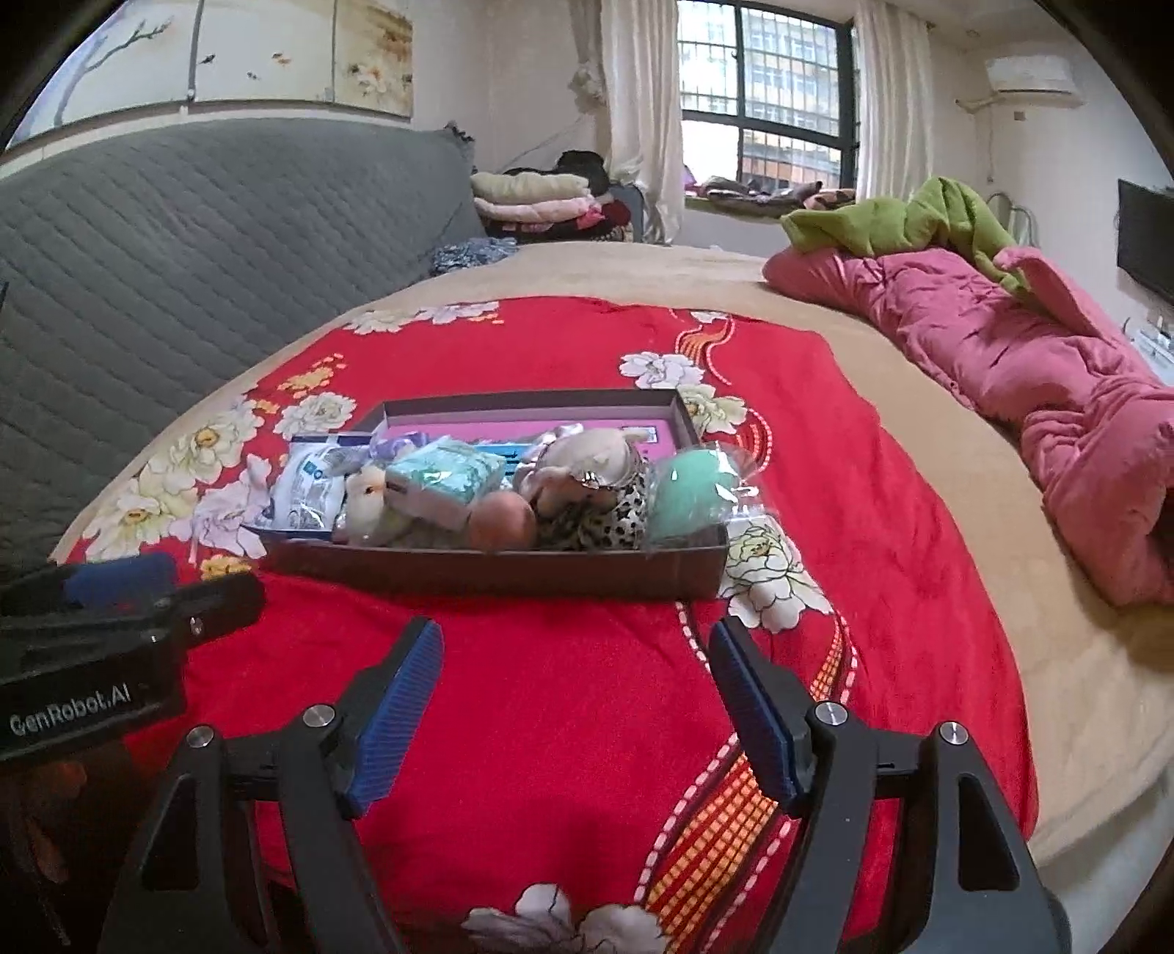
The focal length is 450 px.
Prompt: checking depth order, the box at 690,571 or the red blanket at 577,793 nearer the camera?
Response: the red blanket

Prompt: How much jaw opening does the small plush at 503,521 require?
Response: 37 mm

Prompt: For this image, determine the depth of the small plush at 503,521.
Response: 231 mm

